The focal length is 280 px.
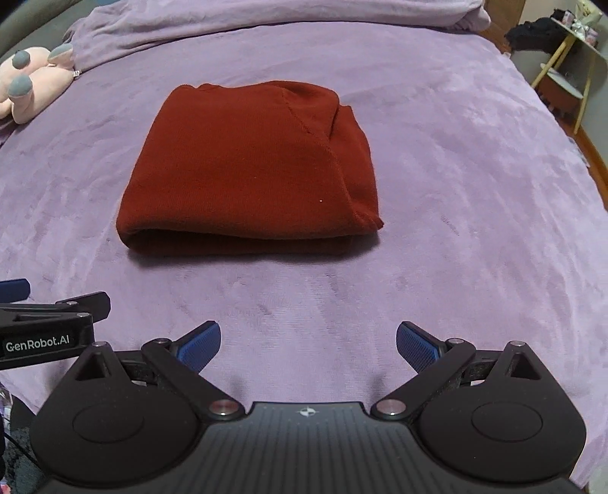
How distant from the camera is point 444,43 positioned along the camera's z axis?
0.495 meters

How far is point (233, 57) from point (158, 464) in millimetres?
629

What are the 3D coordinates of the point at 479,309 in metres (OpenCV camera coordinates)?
(0.148, 0.043, 0.210)

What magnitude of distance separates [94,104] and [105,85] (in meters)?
0.100

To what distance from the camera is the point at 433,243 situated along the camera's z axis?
248 mm

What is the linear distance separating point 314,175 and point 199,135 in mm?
127

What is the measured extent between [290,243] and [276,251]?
14 mm

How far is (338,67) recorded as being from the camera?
41.1cm

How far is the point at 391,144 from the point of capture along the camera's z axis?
0.313m

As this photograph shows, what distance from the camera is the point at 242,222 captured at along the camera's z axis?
0.727 feet

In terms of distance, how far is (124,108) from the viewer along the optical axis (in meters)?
0.400

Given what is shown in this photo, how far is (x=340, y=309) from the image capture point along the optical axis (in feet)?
0.744

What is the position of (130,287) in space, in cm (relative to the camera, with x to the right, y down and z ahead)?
(-17.5, 2.8, 23.9)

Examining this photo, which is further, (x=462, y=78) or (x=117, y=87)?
(x=117, y=87)

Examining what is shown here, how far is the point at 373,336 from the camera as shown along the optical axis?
0.705 ft

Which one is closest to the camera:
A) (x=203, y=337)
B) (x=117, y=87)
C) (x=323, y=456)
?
(x=323, y=456)

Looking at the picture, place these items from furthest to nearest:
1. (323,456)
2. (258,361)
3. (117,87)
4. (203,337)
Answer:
(117,87) > (258,361) > (203,337) > (323,456)

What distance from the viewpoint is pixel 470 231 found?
0.824 ft

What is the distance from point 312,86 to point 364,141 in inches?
4.29

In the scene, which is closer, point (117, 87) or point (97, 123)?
point (97, 123)

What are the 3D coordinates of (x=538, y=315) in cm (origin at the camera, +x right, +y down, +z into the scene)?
(21.2, 5.1, 19.4)

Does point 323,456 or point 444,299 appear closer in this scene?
point 323,456

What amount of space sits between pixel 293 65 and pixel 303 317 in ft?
1.430
